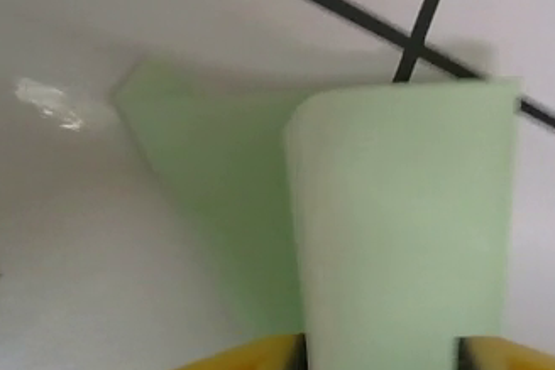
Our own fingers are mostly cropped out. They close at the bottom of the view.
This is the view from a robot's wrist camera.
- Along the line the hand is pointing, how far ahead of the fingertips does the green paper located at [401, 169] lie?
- 5.6 centimeters
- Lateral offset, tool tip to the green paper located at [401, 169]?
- right: 0.4 centimeters
